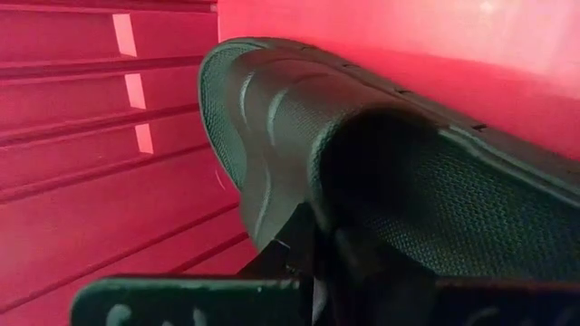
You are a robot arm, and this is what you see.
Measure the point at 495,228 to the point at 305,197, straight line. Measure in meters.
0.055 m
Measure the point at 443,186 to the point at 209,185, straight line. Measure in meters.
0.160 m
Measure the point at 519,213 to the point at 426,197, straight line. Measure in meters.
0.024 m
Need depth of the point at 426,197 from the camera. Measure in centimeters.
9.4 cm
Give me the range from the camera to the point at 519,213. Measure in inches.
3.1 in
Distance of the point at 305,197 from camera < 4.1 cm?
No
